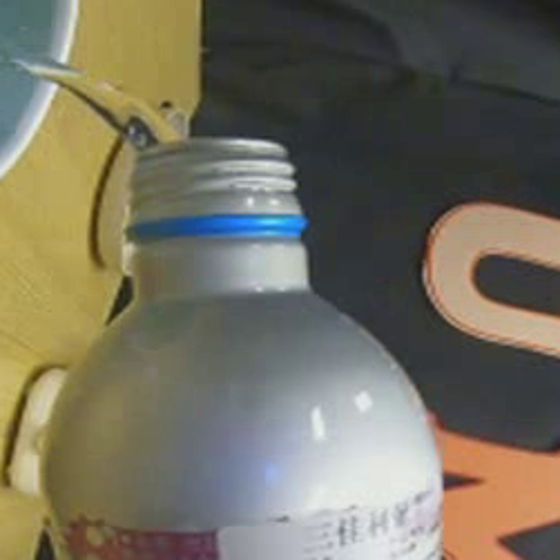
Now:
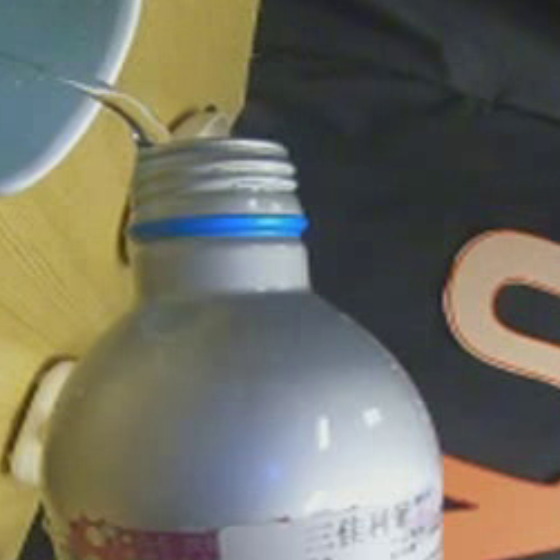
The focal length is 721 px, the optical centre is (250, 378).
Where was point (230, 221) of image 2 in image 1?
moved
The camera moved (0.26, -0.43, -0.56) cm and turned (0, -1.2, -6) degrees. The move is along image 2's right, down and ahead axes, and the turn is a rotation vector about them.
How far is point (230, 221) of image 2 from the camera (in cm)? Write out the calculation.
In image 1: it moved, so can't triangulate
Depth ≈ 10.0 cm
